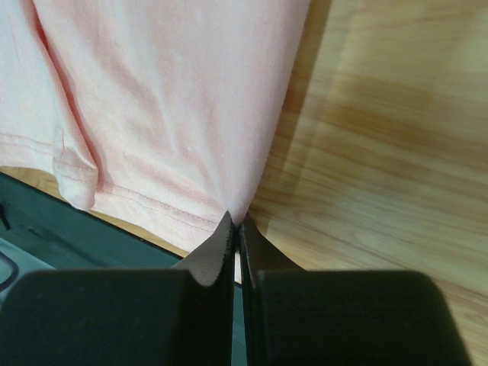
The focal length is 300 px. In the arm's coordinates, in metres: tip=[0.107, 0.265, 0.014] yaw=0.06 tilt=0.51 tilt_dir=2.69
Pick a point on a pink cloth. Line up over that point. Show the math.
Pink cloth: at (146, 102)
Where the gripper would land: (240, 219)
Offset right in the picture ~ -0.048 m
Offset up in the picture ~ 0.053 m
Picture right, in the arm's axes = (cos(yaw), sin(yaw)) = (cos(0.06), sin(0.06)) = (0.998, 0.060)
Picture up, in the arm's axes = (-sin(yaw), cos(yaw)) = (-0.060, 0.998)
Move = offset right * picture right + offset up * picture up = -0.048 * (0.998, 0.060) + 0.053 * (-0.060, 0.998) = (-0.051, 0.050) m
Goal = tip + move = (0.107, 0.265) + (-0.051, 0.050) = (0.056, 0.315) m
Distance to move = sqrt((-0.051)**2 + 0.050**2) = 0.071 m
Already lined up (within 0.02 m)? 0.071 >= 0.02, so no
